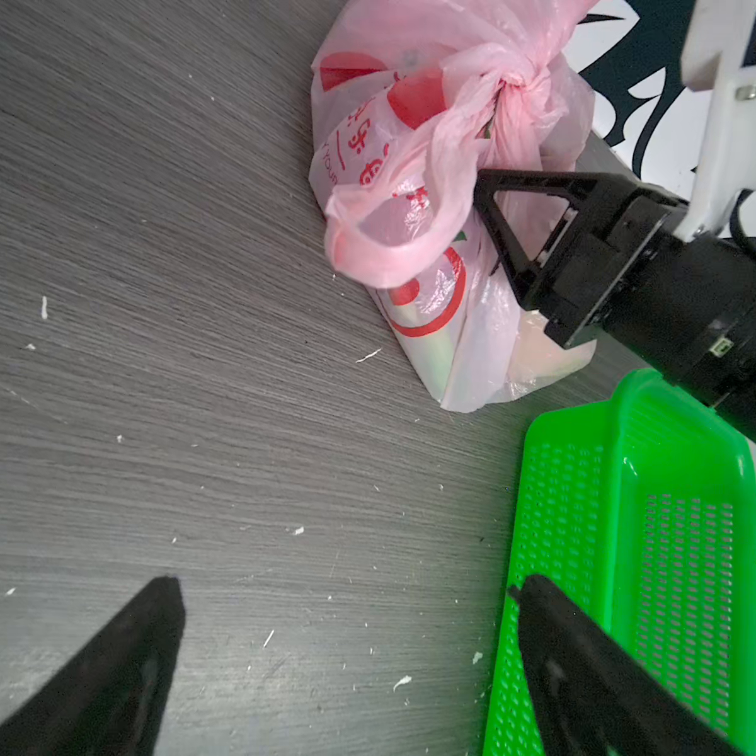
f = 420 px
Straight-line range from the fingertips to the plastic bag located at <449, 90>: 8.4 inches.
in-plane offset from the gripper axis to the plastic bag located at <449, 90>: 2.1 inches right and 4.2 inches up.
